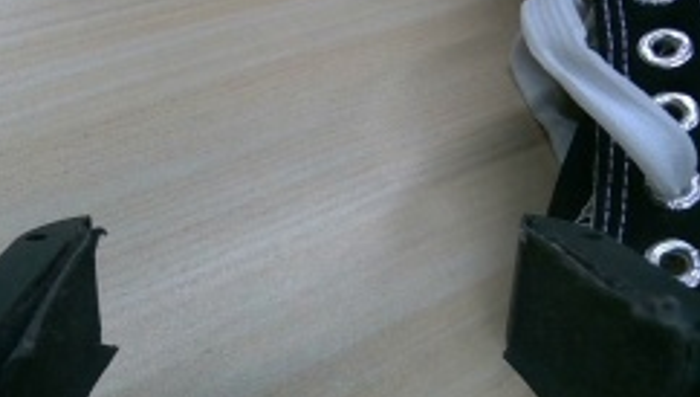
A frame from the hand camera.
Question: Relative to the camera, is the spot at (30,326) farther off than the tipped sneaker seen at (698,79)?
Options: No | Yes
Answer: No

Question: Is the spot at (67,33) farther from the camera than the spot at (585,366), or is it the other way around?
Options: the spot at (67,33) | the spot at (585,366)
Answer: the spot at (67,33)

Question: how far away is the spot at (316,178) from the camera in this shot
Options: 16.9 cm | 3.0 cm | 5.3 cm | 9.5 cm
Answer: 16.9 cm

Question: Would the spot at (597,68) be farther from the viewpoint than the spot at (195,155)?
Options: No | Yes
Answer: No

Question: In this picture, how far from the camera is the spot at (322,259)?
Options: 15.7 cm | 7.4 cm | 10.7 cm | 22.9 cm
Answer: 15.7 cm

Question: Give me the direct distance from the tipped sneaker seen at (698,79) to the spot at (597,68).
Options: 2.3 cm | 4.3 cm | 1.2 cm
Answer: 2.3 cm

